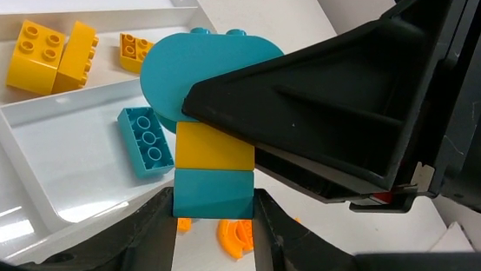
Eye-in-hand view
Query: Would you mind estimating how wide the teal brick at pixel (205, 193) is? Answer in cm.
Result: It's about 1.9 cm across.
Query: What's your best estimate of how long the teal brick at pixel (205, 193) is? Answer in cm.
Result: Somewhere around 3.2 cm.
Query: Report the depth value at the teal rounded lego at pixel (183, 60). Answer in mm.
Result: Maybe 142 mm.
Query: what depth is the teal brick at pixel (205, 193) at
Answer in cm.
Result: Close to 13.8 cm.
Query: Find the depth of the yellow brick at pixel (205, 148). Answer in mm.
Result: 140 mm or so.
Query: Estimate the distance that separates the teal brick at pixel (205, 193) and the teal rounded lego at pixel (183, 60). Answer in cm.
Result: About 5.6 cm, straight-line.
